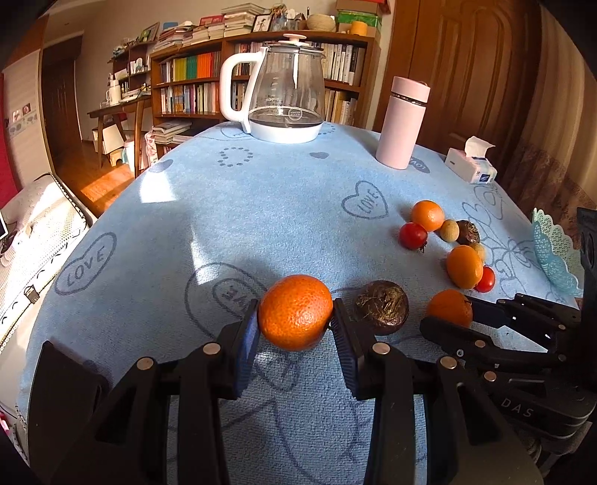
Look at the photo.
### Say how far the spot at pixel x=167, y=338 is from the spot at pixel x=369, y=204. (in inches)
Looks like 9.6 in.

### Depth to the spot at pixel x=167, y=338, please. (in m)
Looks like 0.120 m.

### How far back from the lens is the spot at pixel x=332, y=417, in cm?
The spot at pixel x=332, y=417 sits about 10.2 cm away.

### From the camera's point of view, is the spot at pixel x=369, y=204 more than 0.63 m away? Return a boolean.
False

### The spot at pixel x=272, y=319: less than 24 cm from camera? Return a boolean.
True

